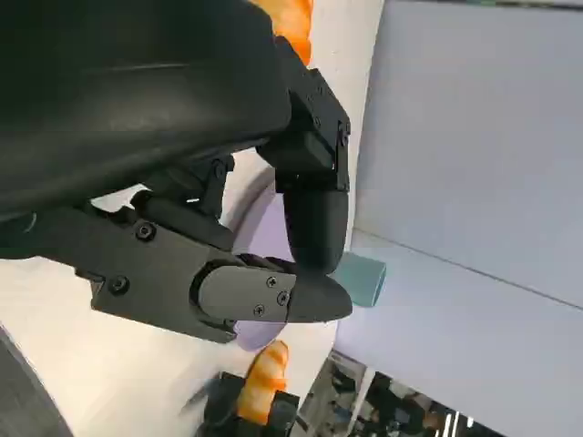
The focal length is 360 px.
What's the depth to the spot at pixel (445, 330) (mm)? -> About 677 mm.
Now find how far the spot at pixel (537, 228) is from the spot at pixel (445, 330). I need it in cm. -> About 26.3 cm.
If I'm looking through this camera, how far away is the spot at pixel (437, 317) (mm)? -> About 675 mm.
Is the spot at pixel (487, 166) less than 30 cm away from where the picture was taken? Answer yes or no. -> No.
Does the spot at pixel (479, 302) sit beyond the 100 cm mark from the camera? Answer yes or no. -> No.
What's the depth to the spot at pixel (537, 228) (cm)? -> About 51.4 cm.
